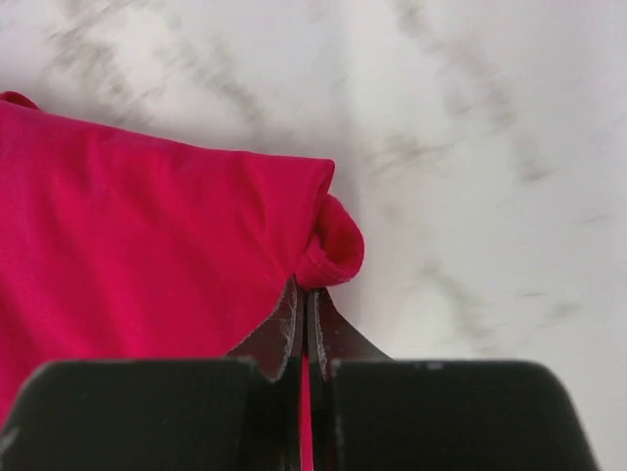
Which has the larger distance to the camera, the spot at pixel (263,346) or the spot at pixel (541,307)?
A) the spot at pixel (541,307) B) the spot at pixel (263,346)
A
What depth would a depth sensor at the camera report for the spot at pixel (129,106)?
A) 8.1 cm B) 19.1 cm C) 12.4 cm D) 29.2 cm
B
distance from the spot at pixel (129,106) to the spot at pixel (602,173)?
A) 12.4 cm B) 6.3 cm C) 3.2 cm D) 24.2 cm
D
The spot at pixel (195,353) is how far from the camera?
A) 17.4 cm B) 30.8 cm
A
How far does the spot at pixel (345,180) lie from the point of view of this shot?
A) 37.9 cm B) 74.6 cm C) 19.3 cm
C
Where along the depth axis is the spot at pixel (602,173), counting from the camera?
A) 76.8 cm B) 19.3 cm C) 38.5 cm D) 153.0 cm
B
